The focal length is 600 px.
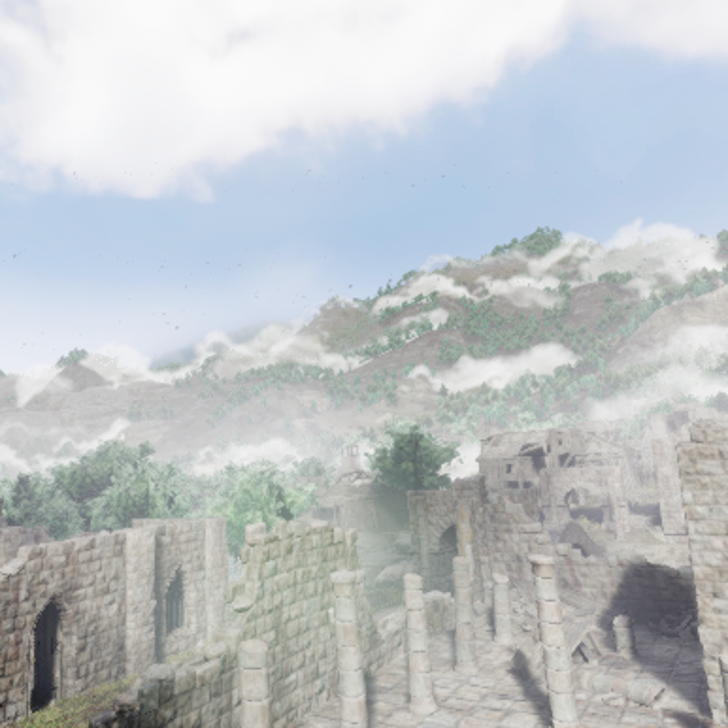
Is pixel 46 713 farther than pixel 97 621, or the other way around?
pixel 97 621

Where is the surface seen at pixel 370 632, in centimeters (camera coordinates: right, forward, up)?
(6, 1938, -850)

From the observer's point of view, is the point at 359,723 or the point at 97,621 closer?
the point at 359,723

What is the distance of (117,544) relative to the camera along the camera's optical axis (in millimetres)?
25129

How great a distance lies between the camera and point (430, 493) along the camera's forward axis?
4026 centimetres

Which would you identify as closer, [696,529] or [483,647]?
[696,529]

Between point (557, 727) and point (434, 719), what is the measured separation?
2915mm

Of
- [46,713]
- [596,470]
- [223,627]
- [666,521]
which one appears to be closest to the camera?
[223,627]

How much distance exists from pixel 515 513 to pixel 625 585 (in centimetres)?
480

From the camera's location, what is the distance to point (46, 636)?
899 inches

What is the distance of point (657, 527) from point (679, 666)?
45.0 m

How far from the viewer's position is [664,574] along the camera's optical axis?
25.3m

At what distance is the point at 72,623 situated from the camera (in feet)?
74.6

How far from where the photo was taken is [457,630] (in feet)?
64.3

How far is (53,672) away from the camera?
22.5 meters

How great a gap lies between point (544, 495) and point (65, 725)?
5524cm

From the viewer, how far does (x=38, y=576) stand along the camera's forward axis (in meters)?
21.7

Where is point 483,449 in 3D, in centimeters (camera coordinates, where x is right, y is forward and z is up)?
(1466, 8023, -1115)

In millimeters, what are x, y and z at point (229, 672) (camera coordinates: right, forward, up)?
(-3153, 13647, -7066)

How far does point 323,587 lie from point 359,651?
12.9ft

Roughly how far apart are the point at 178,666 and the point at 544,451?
6899cm

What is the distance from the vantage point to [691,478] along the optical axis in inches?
638

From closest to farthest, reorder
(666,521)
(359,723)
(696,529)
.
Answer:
(359,723) < (696,529) < (666,521)
